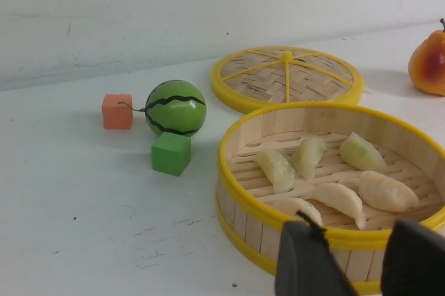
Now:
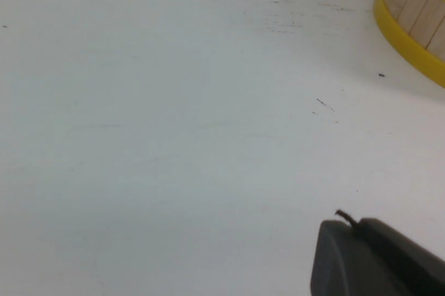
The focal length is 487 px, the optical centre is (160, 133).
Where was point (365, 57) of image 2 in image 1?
[220, 269]
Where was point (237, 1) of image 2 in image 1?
[108, 244]
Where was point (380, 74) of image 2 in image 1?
[233, 285]
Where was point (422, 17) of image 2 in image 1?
[248, 230]
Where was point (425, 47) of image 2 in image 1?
[259, 252]
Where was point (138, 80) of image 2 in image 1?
out of view
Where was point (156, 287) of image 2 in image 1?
out of view
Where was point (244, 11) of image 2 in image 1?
[115, 253]
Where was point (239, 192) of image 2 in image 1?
out of view
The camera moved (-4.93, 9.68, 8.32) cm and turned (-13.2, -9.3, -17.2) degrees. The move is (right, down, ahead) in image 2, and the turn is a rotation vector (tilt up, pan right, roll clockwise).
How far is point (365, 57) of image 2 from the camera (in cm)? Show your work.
Match in image 1: (220, 269)
Lens distortion: small
Corrected for the turn = (220, 269) rotated by (13.2, 9.3, 17.2) degrees = (271, 180)
Parallax in y = 180 − 57 = 123 px
Pixels from centre = 180 − 133 = 47 px
Depth = (focal length × move down − pixels from centre × move ahead) / parallax = (487 × 9.68 − 47 × 8.32) / 123 = (4714.16 − 391.04) / 123 = 4323.12 / 123 = 35.1 cm
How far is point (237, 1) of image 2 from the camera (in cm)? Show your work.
Match in image 1: (108, 244)
Lens distortion: small
Corrected for the turn = (108, 244) rotated by (13.2, 9.3, 17.2) degrees = (174, 123)
Parallax in y = 123 − 1 = 122 px
Pixels from centre = 123 − 133 = -10 px
Depth = (focal length × move down − pixels from centre × move ahead) / parallax = (487 × 9.68 − (-10) × 8.32) / 122 = (4714.16 − (-83.2)) / 122 = 4797.36 / 122 = 39.3 cm
